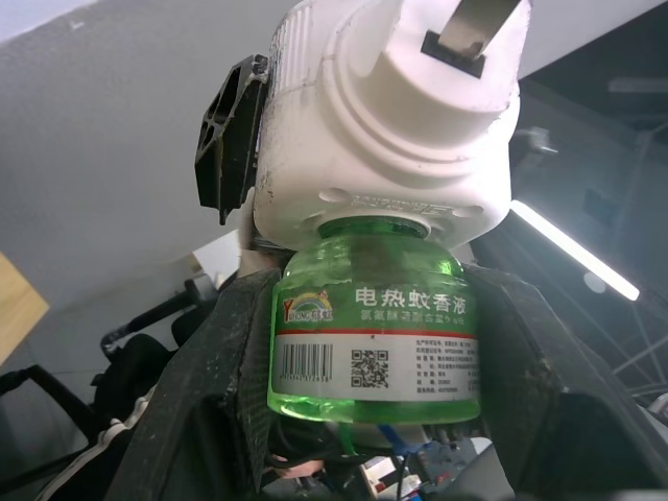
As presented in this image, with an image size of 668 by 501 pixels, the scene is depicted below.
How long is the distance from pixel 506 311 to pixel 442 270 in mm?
14

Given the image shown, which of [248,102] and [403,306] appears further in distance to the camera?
[248,102]

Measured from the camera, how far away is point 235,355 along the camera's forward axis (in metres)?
0.066

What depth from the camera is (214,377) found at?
0.206 ft

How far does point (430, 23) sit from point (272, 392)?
2.84 inches

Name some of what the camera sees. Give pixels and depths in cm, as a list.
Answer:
- translucent green liquid bottle (371,333): 7.3 cm

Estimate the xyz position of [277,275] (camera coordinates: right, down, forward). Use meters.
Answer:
(-0.012, 0.006, 0.087)

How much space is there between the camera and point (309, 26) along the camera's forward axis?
92 mm

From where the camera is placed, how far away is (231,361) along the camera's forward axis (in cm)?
6.5

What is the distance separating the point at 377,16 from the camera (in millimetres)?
71

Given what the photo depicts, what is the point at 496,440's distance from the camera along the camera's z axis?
7.5 cm

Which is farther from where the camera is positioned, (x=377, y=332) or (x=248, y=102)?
(x=248, y=102)

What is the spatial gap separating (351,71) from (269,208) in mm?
34

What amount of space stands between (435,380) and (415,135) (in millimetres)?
44

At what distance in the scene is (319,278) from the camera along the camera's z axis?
79mm

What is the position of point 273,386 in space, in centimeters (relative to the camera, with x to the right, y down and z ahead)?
(-1.1, 2.7, 8.0)

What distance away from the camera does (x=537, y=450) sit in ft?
0.209
